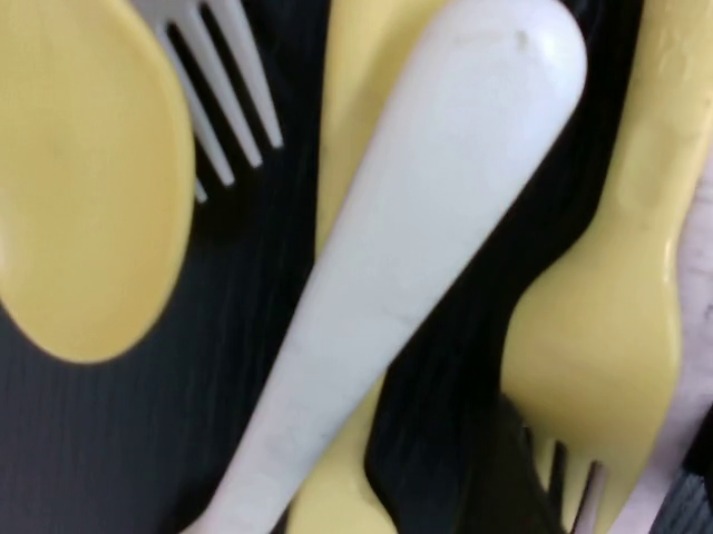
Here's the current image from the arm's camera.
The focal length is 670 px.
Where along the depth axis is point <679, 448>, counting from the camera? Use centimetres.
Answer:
10.8
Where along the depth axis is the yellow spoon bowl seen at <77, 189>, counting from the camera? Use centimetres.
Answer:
9.4
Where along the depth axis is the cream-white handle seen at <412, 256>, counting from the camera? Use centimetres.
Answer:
9.1
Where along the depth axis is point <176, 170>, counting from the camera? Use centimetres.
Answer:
9.1
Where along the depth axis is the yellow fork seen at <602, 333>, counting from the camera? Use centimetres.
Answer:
9.5
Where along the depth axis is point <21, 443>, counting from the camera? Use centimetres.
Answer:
13.3
